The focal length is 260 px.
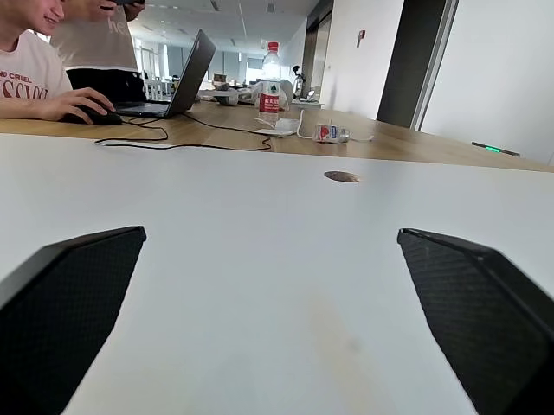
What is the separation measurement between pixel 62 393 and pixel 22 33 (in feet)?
2.766

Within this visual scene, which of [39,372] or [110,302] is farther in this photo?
[110,302]

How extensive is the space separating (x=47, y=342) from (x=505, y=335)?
9.4 centimetres

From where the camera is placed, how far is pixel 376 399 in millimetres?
94

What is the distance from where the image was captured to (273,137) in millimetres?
519

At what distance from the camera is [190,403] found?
8.6 centimetres

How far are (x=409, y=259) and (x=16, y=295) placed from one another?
104mm

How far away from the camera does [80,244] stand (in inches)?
2.67

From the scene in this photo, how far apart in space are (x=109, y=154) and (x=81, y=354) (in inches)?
12.79

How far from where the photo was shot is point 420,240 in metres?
0.084

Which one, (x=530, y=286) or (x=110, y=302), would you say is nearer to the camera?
(x=530, y=286)

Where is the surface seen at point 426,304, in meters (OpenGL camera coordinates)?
(0.046, -0.026, -0.082)

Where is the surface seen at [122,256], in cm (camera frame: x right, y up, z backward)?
(-5.0, -1.1, -8.5)

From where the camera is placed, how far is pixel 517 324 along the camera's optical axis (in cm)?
4.9

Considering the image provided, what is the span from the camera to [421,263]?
0.083 meters

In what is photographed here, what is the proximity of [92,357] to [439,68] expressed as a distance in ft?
7.900

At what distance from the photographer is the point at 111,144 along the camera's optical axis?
368 mm

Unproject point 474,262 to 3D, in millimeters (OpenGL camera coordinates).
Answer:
(46, -9, -61)

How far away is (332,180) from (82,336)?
0.286 metres

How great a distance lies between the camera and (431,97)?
1907 millimetres

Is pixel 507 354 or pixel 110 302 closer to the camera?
pixel 507 354
